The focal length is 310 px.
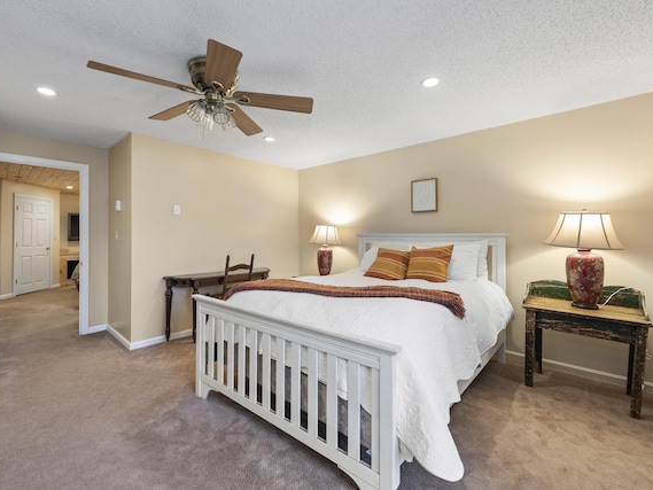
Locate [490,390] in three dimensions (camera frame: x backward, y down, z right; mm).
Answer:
(-2374, 1102, 1235)

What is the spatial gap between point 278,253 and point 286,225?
46cm

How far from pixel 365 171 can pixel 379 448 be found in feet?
10.9

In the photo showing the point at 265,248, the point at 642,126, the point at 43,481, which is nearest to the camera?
the point at 43,481

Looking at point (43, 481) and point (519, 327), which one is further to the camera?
point (519, 327)

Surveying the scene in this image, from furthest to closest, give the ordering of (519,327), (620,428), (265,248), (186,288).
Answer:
1. (265,248)
2. (186,288)
3. (519,327)
4. (620,428)

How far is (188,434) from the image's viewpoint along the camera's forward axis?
1.78 m

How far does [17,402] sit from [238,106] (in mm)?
2591

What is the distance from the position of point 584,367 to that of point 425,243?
163 cm

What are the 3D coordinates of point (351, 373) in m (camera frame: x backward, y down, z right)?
(-1.36, 0.57, 0.11)

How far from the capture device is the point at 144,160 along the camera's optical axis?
316cm

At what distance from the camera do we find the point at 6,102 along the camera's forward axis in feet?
7.92

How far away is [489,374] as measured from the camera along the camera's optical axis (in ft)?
8.72

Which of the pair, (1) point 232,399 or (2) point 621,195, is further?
(2) point 621,195

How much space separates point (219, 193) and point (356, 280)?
2.18 meters

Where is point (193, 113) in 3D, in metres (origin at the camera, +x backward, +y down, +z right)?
(-1.98, -0.86, -0.87)

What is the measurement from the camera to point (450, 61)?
1.93 meters

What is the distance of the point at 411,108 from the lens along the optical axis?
2607 mm

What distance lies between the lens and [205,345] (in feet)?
7.45

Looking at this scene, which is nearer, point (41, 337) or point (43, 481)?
point (43, 481)

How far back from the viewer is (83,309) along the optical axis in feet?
11.6

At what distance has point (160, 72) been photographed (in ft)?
6.53

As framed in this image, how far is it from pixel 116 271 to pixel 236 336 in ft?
7.77
